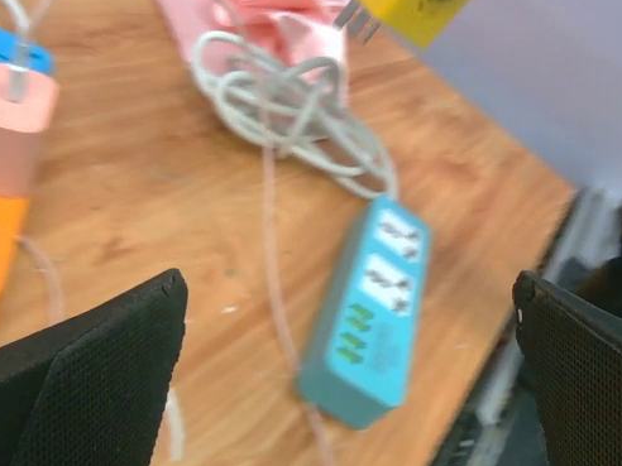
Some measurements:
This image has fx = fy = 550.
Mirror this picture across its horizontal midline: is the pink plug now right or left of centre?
left
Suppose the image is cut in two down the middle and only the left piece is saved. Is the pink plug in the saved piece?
yes
